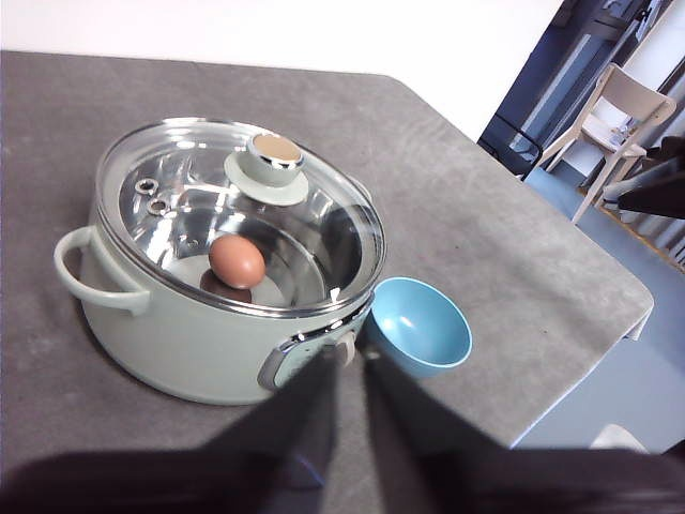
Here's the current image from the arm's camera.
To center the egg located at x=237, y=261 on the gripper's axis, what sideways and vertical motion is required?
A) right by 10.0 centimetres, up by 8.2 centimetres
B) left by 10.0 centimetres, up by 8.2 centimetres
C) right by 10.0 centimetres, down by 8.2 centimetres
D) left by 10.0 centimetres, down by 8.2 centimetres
D
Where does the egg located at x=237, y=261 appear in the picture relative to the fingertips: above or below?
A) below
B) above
B
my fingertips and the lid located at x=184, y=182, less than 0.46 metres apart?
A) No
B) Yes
B
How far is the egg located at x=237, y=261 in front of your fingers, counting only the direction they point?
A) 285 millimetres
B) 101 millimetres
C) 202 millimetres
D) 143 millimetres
A
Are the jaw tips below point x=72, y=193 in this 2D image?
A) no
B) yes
B
